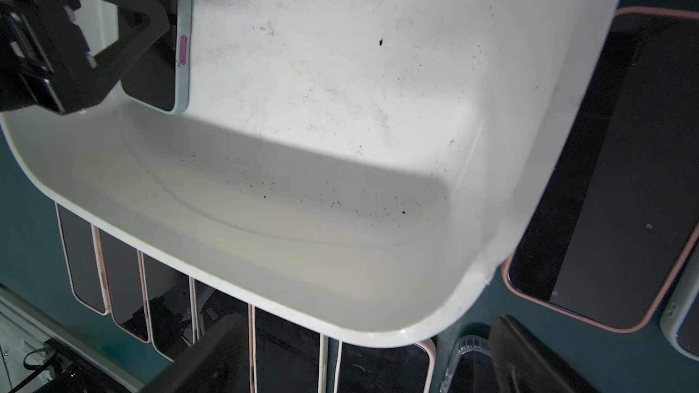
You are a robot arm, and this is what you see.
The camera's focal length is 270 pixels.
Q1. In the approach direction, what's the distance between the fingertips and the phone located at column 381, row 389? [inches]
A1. 2.5 inches.

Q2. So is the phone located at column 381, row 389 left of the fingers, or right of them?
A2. Right.

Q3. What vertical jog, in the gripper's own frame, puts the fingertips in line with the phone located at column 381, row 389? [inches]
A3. Down: 6.0 inches.

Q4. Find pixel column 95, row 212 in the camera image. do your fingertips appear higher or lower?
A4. Lower.

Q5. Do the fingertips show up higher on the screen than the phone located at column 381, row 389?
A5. Yes.

